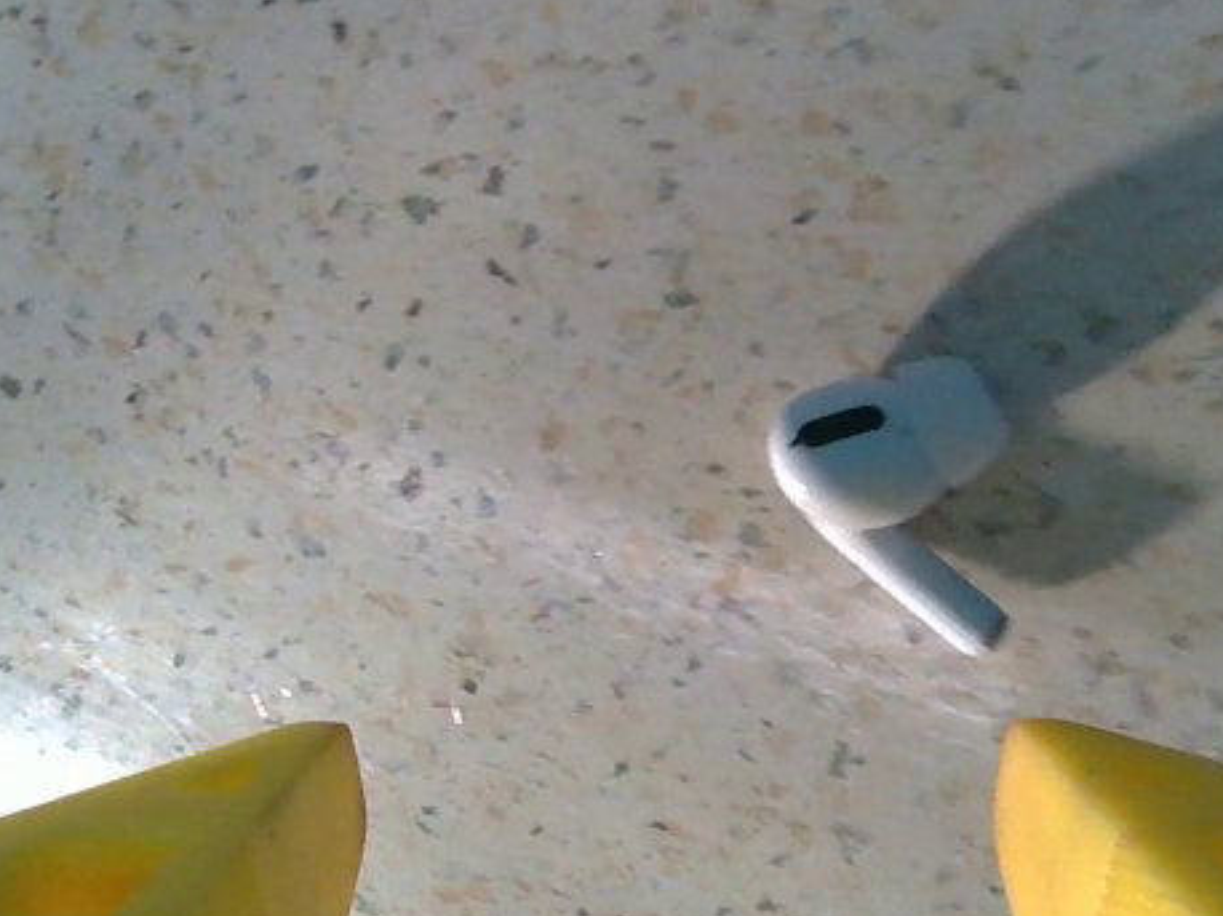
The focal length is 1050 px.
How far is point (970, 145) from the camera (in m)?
0.10
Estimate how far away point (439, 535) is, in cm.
13.0
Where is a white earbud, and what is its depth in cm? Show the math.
Location: (866, 449)
Endpoints: (854, 562), (999, 416)
Size in the image = √((999 - 854)² + (562 - 416)²) = 206 px
Actual size ≈ 2.2 cm
Distance = focal length · actual size / size in the image = 1050 · 2.2 / 206 = 11.2 cm
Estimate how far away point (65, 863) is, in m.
0.07
